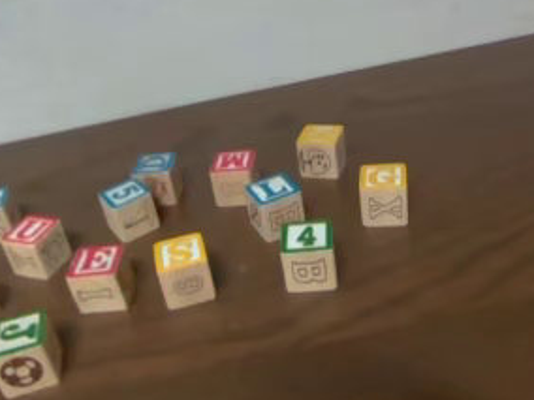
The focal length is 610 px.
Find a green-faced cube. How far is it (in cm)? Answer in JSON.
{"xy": [309, 261], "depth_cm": 35.0}
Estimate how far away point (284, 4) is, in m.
0.59
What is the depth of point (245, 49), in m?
0.60
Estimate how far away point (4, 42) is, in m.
0.57
